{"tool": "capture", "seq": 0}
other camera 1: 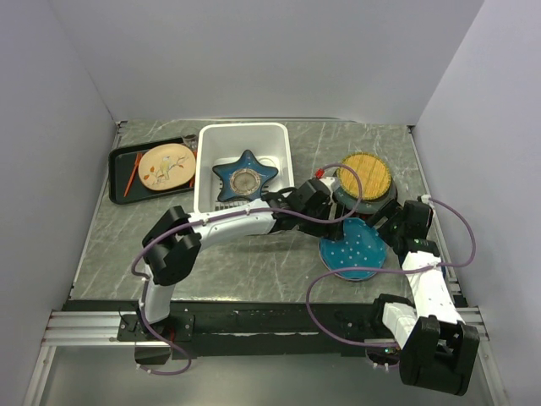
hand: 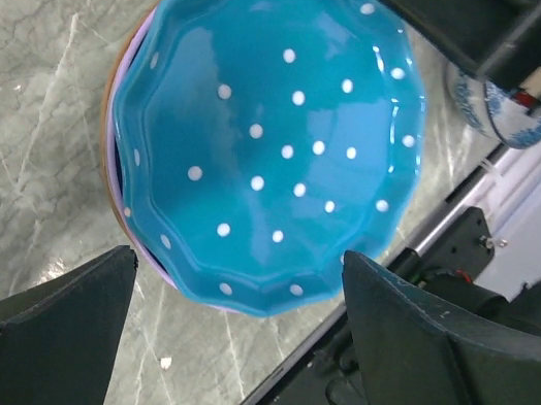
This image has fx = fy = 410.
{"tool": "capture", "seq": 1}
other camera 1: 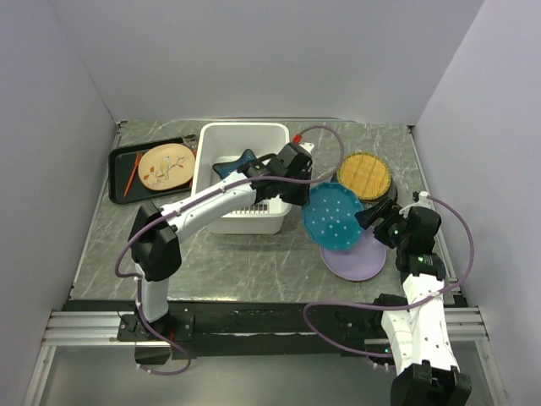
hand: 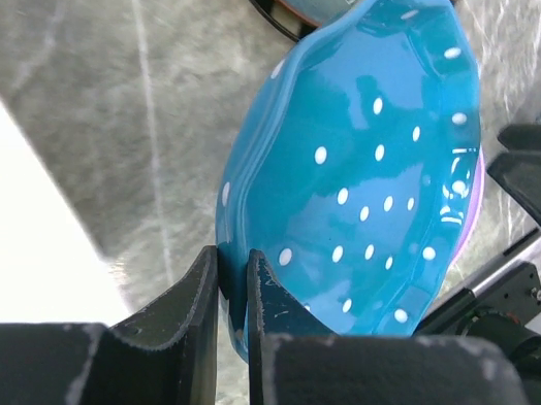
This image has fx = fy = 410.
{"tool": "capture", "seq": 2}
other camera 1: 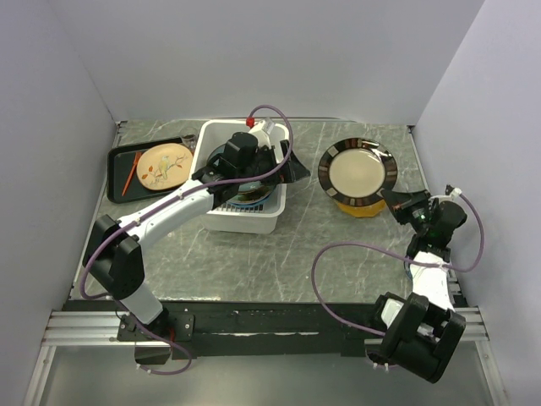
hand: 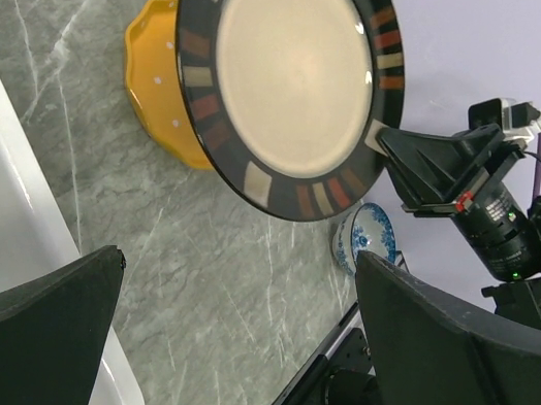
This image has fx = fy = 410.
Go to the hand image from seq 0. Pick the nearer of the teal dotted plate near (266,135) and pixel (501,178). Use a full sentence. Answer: The nearer to the camera, of the teal dotted plate near (266,135) and pixel (501,178), is the teal dotted plate near (266,135).
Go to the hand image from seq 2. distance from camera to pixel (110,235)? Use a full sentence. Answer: The distance from the camera to pixel (110,235) is 36.0 centimeters.
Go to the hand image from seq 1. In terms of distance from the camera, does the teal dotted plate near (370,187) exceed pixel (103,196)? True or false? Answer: False
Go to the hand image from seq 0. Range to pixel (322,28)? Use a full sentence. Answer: The z-distance from the camera to pixel (322,28) is 23.0 centimeters.
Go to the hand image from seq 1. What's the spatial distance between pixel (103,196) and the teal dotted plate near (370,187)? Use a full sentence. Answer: A straight line from pixel (103,196) to the teal dotted plate near (370,187) would be 18.6 centimeters long.
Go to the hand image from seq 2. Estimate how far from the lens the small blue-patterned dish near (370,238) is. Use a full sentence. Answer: The depth at the small blue-patterned dish near (370,238) is 62.4 centimeters.
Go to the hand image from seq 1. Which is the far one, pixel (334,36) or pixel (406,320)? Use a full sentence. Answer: Looking at pixel (334,36) and pixel (406,320), the one further back is pixel (406,320).
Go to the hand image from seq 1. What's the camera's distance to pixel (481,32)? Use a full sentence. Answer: From the lens, pixel (481,32) is about 38.6 centimeters away.
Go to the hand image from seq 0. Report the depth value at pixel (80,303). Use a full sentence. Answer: The distance between the camera and pixel (80,303) comes out to 10.1 centimeters.
